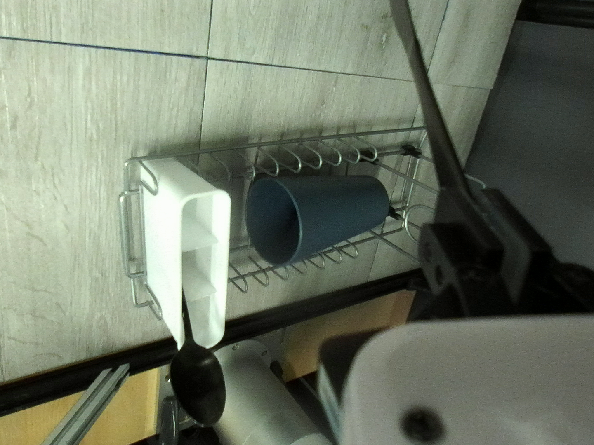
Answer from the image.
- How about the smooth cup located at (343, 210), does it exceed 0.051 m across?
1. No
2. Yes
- 2
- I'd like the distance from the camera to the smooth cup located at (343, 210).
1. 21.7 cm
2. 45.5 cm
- 2
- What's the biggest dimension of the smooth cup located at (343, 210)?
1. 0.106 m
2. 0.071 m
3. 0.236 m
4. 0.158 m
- 4
